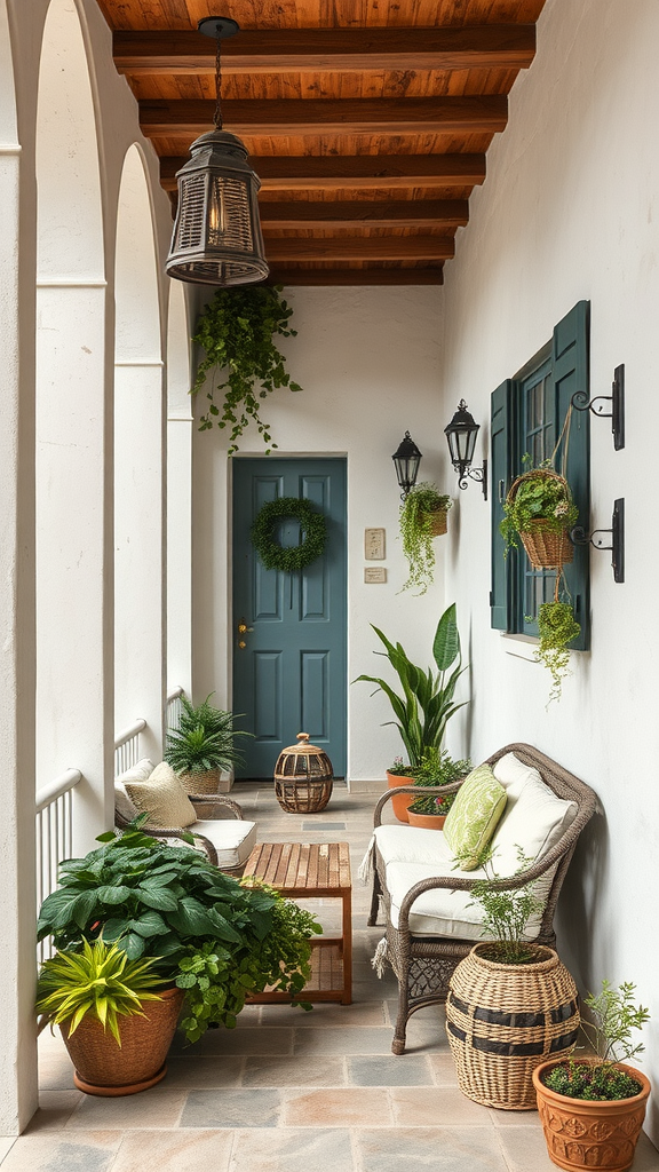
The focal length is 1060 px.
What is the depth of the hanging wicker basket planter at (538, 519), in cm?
315.6
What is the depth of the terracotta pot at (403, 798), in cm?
595.7
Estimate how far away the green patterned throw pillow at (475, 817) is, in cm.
352.7
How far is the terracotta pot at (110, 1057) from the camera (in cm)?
283.8
